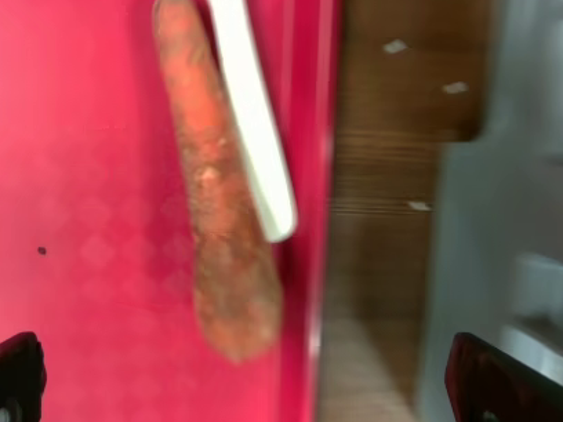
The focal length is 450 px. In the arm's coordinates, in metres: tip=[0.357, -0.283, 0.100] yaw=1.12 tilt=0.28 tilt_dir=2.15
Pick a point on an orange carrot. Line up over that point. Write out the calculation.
Orange carrot: pixel (238, 288)
Where the gripper would land: (218, 248)
Error right in the picture ≈ 0.007 m
Error up in the picture ≈ -0.015 m
Picture right, in the arm's axes = (cos(yaw), sin(yaw)) = (cos(1.12), sin(1.12)) = (0.436, 0.900)
Picture up, in the arm's axes = (-sin(yaw), cos(yaw)) = (-0.900, 0.436)
Move = error right · picture right + error up · picture up = 0.007 · (0.436, 0.900) + (-0.015) · (-0.900, 0.436) = (0.017, 0.000) m
Goal = tip + move = (0.357, -0.283) + (0.017, 0.000) = (0.374, -0.283) m
Distance to move = √(0.017² + 0.000²) = 0.017 m
Lined up already (within 0.02 m)? 0.017 < 0.02, so yes
